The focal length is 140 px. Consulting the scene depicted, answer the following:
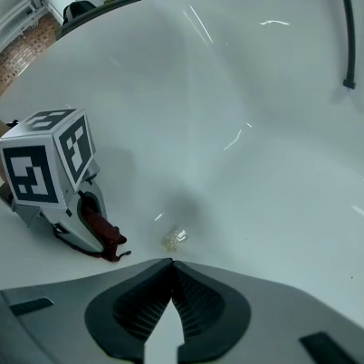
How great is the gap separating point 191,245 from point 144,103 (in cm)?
28.9

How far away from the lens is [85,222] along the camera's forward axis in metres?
0.16

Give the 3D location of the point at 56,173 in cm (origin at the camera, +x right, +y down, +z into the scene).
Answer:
(-8.5, -0.8, 7.4)

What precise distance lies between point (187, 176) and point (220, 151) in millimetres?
99

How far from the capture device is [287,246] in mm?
188

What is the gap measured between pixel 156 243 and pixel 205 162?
210 mm

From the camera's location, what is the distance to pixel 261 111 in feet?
1.00

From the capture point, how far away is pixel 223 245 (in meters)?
0.23

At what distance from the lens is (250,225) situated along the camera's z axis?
0.24 metres

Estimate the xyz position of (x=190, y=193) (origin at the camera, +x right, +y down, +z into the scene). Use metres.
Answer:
(0.020, 0.026, 0.313)

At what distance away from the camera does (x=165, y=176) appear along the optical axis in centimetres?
29.4

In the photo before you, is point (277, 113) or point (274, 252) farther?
point (277, 113)

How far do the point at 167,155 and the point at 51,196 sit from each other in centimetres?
22.5

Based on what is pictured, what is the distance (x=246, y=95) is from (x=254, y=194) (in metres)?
0.25

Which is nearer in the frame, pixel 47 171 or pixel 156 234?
pixel 47 171

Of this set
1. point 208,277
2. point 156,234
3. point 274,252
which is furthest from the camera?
point 156,234

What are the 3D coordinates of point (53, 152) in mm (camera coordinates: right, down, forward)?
(-82, -21, 69)

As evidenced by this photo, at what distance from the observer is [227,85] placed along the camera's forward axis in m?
0.30

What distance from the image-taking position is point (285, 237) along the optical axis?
19.7 centimetres

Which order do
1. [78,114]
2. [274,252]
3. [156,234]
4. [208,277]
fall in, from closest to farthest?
[208,277] → [78,114] → [274,252] → [156,234]

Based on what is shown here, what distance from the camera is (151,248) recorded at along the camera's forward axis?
26.3cm

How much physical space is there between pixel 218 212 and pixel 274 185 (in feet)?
0.42
